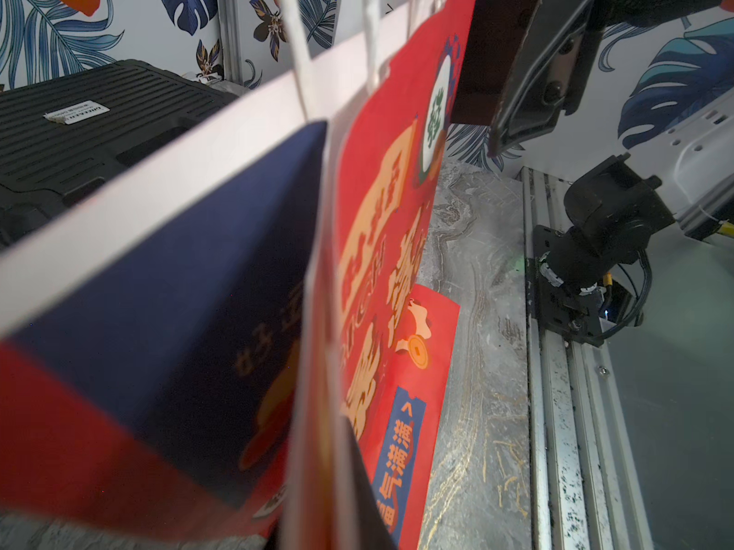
camera to the surface at (x=658, y=221) distance pls
Give it in centimeters. Number only.
Answer:
36.1
Depth-wise, the surface at (x=608, y=289) or the surface at (x=597, y=463): which comes first?
Answer:
surface at (x=597, y=463)
Relative to the camera, is the surface at (x=465, y=472) farther off than the surface at (x=152, y=134)? Write 1 for yes and 0 for no.
Answer:
0
I'm trying to figure out how much farther back the surface at (x=419, y=300) is than the surface at (x=324, y=418). Any idea in centimeters? Number only.
Answer:
26.6
